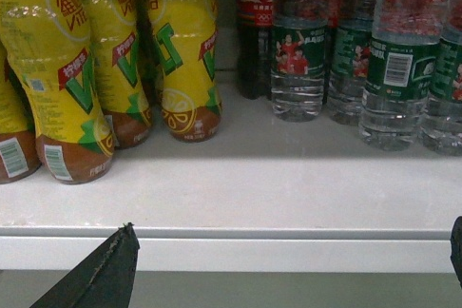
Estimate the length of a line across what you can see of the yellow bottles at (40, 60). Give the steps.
Actual size ≈ 6.3 cm
Endpoints: (12, 70), (90, 43)
Size in pixels = √((90 − 12)² + (70 − 43)²) = 83 px
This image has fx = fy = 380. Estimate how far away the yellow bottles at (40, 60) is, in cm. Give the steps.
Depth = focal length × actual size / size in pixels = 380 × 6.3 / 83 = 28.8 cm
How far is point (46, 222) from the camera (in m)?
0.31
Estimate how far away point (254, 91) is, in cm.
52.5
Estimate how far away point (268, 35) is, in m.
0.47
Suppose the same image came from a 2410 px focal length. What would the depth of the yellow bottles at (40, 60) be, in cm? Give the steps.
Depth = focal length × actual size / size in pixels = 2410 × 6.3 / 83 = 182.9 cm
